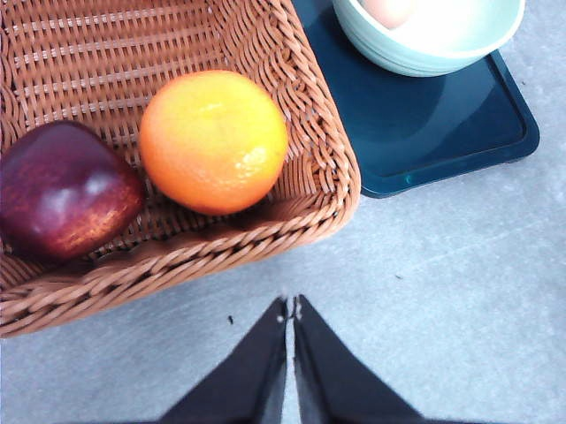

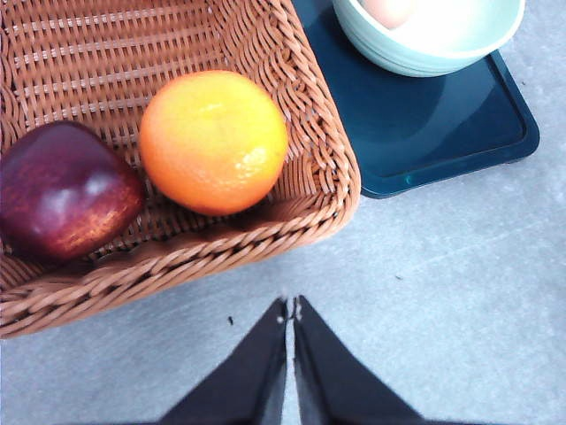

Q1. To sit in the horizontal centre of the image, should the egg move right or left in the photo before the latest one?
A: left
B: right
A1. A

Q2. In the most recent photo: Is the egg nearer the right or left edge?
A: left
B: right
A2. B

